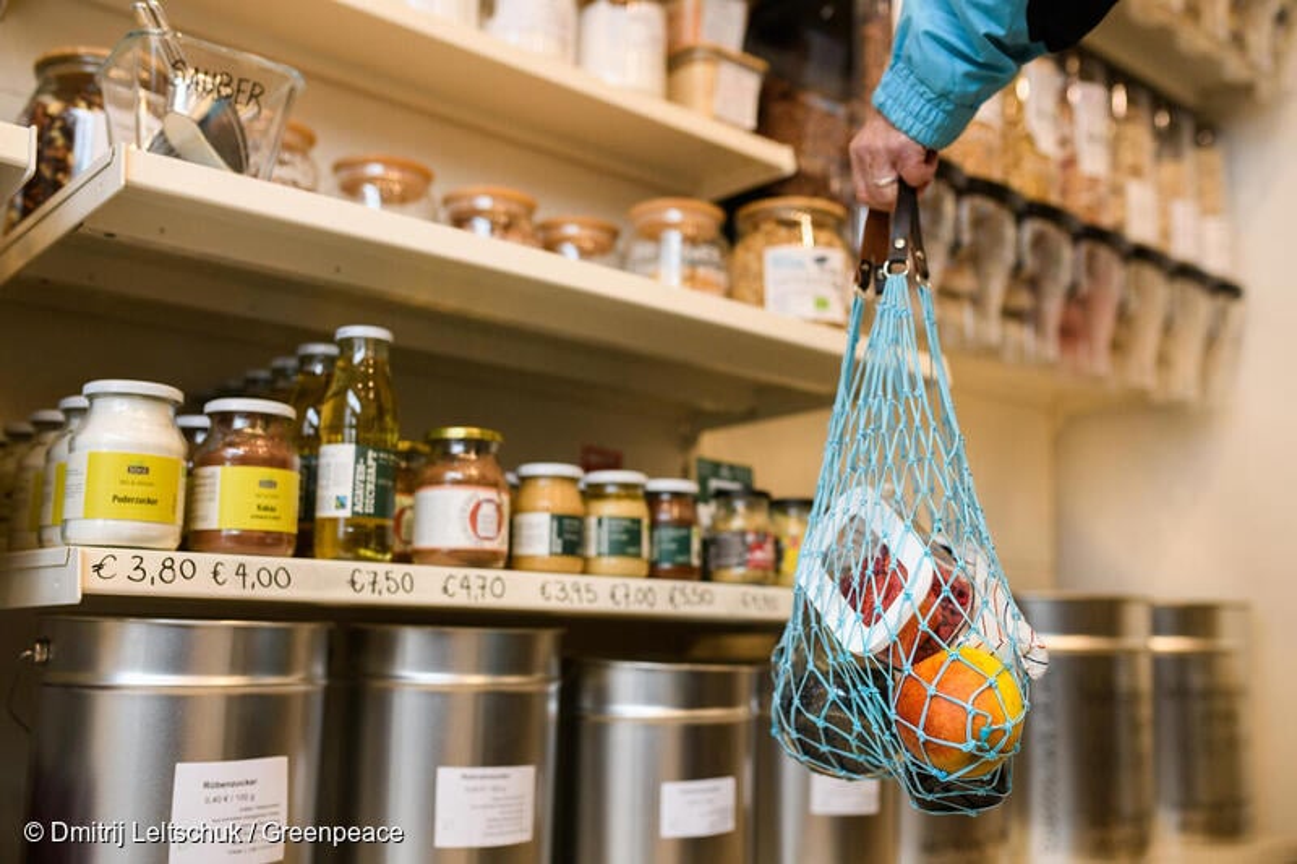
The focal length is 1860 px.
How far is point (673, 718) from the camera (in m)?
1.76
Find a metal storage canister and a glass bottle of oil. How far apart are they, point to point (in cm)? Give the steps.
Metal storage canister: pixel (177, 731), depth ≈ 147.7 cm
Glass bottle of oil: pixel (357, 451), depth ≈ 162.3 cm
Difference in the image plane ≈ 25.2 cm
Depth difference = 162.3 - 147.7 = 14.6 cm
Total distance = sqrt(difference in the image plane^2 + depth difference^2) = sqrt(25.2^2 + 14.6^2) = 29.1 cm
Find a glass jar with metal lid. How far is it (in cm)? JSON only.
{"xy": [245, 480], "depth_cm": 154.5}
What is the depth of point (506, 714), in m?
1.67
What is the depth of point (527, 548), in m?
1.76
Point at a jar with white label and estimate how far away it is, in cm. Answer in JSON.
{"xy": [127, 469], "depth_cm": 148.9}
